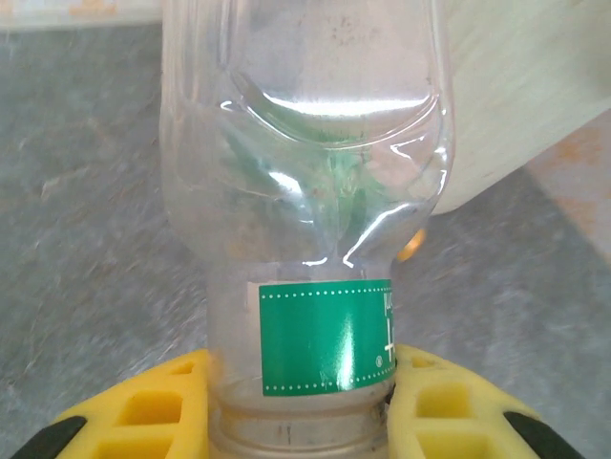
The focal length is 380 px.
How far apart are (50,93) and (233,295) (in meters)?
0.303

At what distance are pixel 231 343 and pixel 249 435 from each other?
0.016m

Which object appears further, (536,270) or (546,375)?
(536,270)

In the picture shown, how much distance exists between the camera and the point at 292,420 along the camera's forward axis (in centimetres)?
6.4

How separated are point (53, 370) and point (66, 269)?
59 millimetres

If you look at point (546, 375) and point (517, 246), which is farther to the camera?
point (517, 246)

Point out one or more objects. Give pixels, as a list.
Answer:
- bottle (305, 183)

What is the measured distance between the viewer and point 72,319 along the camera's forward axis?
21.5cm

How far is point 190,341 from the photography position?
9.10 inches

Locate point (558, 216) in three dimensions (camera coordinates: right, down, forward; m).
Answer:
(0.299, -0.016, 0.432)

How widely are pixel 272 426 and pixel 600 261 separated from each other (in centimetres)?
48.8

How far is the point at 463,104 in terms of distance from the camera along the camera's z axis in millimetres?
234

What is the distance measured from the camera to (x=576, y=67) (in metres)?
0.197

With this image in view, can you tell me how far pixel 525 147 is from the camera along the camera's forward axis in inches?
10.49

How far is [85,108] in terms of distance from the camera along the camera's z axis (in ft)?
0.940

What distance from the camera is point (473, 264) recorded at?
346 millimetres

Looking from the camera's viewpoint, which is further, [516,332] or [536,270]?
[536,270]

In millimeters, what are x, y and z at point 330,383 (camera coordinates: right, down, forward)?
(5, 26, 64)
